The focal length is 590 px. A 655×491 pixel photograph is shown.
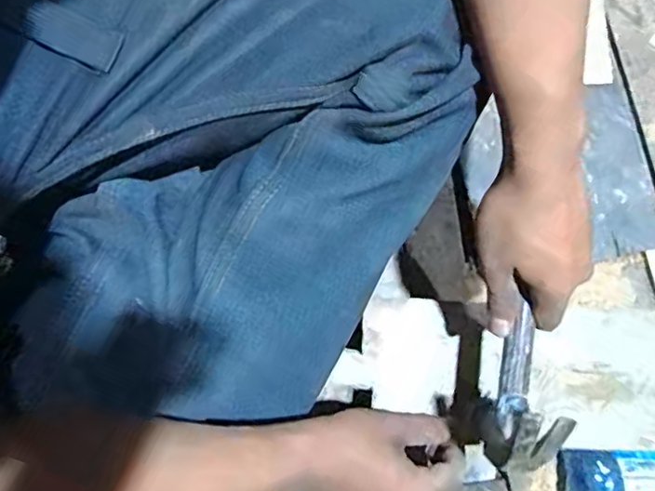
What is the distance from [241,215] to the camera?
385mm

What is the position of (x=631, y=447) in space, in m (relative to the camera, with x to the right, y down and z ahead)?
(0.245, 0.162, 0.476)

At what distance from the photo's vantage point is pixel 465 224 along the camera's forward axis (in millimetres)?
573

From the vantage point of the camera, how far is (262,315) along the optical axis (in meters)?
0.41

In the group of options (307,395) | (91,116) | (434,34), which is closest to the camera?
(434,34)

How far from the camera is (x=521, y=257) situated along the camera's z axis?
1.199ft

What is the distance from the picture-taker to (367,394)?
482 millimetres

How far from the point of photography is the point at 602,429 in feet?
1.56

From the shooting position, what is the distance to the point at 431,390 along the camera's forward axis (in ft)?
1.60

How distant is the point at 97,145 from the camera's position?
36.2 centimetres

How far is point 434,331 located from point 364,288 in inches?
3.49

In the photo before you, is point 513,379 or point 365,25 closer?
point 365,25

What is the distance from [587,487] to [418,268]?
0.23 meters

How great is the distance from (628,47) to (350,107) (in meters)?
0.43

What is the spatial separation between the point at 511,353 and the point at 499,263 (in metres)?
0.07

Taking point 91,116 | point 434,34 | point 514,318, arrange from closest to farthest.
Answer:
point 434,34, point 91,116, point 514,318

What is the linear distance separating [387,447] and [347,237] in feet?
0.50

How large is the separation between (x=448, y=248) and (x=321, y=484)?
25.3 centimetres

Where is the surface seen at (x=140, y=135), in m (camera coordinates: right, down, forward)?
(-0.113, -0.068, 0.361)

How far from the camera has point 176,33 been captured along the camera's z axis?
34.6cm

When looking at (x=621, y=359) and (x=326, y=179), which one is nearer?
(x=326, y=179)

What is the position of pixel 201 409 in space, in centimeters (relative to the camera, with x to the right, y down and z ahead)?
(-8.2, 10.7, 40.8)

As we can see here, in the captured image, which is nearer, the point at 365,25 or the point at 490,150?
the point at 365,25
